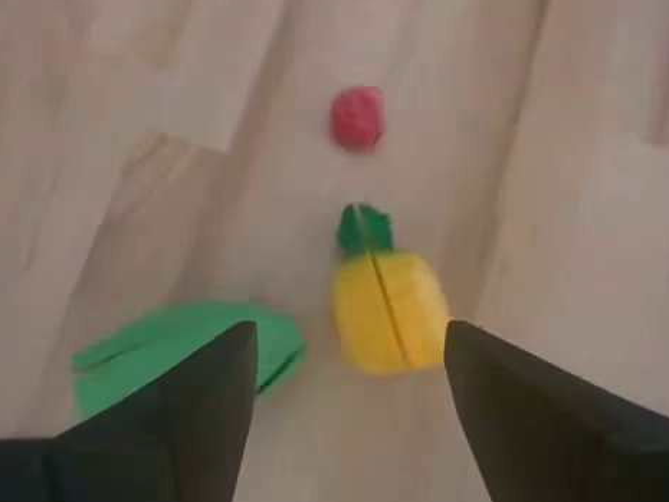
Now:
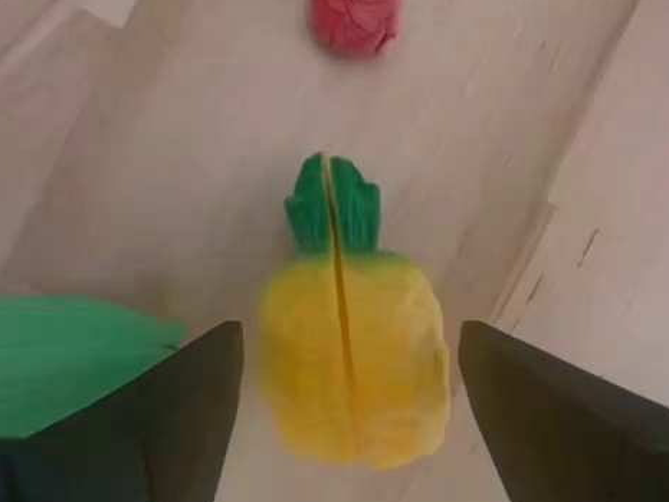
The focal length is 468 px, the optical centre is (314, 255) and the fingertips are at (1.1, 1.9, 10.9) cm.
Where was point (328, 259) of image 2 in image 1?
[367, 257]
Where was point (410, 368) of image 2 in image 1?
[426, 308]
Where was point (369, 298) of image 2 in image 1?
[395, 272]
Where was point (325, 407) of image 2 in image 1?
[379, 340]
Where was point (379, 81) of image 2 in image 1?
[379, 159]
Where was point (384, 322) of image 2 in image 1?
[407, 285]
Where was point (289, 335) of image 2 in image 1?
[350, 302]
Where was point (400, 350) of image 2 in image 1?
[418, 298]
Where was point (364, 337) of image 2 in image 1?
[396, 293]
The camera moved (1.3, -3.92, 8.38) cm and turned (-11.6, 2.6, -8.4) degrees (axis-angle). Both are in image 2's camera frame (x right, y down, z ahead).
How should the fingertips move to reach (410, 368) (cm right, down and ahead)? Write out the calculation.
Match in image 1: (426, 308)
Lens distortion: small
With the camera's turn undone = (426, 308) rotated by (11.6, -2.6, 8.4) degrees = (401, 227)
Disparity in y = 227 - 368 = -141 px
Pixels from centre = 227 - 255 = -28 px
Depth = (focal length * move down - pixels from centre * move ahead) / disparity = (468 * (-3.92) - (-28) * 8.38) / (-141) = (-1834.56 - (-234.64)) / (-141) = -1599.92 / (-141) = 11.3 cm
Right of the camera = (x - centre x) * depth / focal length = (410 - 314) * 11.3 / 468 = 2.3 cm
Down from the camera = (y - centre y) * depth / focal length = (368 - 255) * 11.3 / 468 = 2.7 cm
Offset = (right, down, depth) - fingertips = (2.3, 2.7, 11.3) - (1.1, 1.9, 10.9) = (1.2, 0.8, 0.4) cm
Between the fingers? yes
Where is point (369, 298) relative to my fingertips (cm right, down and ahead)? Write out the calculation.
Match in image 1: (395, 272)
Lens distortion: small
With the camera's turn undone = (395, 272) rotated by (11.6, -2.6, 8.4) degrees = (378, 187)
Disparity in y = 187 - 298 = -111 px
Pixels from centre = 187 - 255 = -68 px
Depth = (focal length * move down - pixels from centre * move ahead) / disparity = (468 * (-3.92) - (-68) * 8.38) / (-111) = (-1834.56 - (-569.84)) / (-111) = -1264.72 / (-111) = 11.4 cm
Right of the camera = (x - centre x) * depth / focal length = (369 - 314) * 11.4 / 468 = 1.3 cm
Down from the camera = (y - centre y) * depth / focal length = (298 - 255) * 11.4 / 468 = 1.0 cm
Offset = (right, down, depth) - fingertips = (1.3, 1.0, 11.4) - (1.1, 1.9, 10.9) = (0.2, -0.9, 0.5) cm
Between the fingers? maybe
